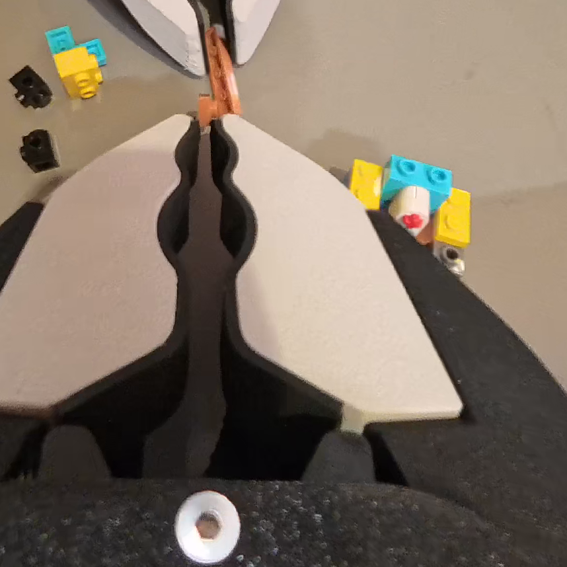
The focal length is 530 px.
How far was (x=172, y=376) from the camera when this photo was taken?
7.6 centimetres

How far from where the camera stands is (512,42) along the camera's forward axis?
0.589ft

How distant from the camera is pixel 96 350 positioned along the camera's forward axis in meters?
0.072

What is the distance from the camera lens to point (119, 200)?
0.093 metres

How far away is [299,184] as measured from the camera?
0.102m

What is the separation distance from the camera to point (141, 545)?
0.179ft

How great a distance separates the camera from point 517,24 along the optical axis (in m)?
0.180

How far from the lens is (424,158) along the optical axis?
0.171 meters

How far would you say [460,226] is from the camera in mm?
145
